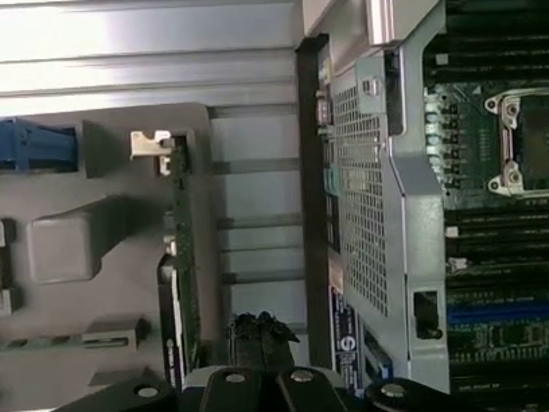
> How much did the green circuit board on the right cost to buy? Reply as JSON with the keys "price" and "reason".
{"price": null, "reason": "A photo can't show what the board cost."}
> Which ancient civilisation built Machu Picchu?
The Inca
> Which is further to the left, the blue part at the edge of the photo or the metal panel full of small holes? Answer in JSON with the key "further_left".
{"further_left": "the blue part at the edge of the photo"}
> Could you tell me how far apart pixel (413,156) and the parts tray at (47,384) really are? A rough figure will do.
0.30 m
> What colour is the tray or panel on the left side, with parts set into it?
Grey
